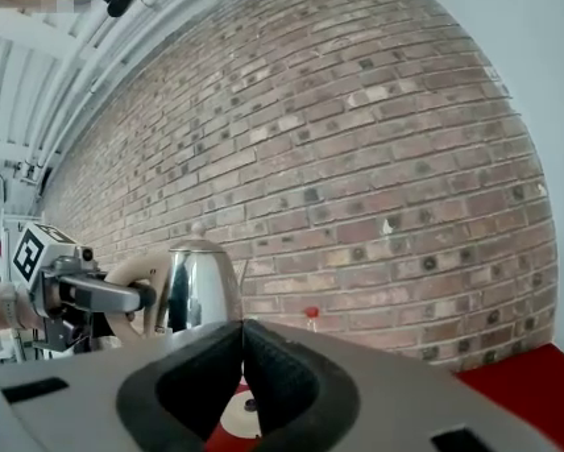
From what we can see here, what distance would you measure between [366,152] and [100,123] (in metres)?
1.767

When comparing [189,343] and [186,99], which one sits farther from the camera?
[186,99]

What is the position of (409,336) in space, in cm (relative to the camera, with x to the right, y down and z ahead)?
(33.4, 27.6, 44.5)

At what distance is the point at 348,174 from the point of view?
0.517 meters

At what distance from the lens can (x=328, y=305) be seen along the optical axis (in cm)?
51.7

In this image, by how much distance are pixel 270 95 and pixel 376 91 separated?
32.3cm

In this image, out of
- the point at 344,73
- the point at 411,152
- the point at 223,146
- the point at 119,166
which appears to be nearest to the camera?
the point at 411,152

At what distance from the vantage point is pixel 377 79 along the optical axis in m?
0.486

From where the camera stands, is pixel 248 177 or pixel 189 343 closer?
pixel 189 343

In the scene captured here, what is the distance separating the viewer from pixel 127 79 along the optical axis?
944mm

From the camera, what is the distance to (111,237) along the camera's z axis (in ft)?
2.877

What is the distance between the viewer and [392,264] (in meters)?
0.474

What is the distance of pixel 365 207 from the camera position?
0.499m

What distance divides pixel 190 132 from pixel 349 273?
29.67 inches

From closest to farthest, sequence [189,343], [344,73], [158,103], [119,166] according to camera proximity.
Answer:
1. [189,343]
2. [344,73]
3. [158,103]
4. [119,166]

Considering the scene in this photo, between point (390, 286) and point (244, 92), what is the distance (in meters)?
0.750

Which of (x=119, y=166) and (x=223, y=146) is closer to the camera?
(x=223, y=146)

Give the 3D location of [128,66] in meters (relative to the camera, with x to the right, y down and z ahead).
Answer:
(-1.021, -1.150, 0.910)

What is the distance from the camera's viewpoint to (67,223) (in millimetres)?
1197

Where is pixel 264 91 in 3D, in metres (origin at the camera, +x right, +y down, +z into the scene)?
(-0.045, -0.453, 0.598)

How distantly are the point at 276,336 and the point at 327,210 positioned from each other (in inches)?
18.55

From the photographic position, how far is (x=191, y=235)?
67.3cm

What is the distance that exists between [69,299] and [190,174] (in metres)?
0.628
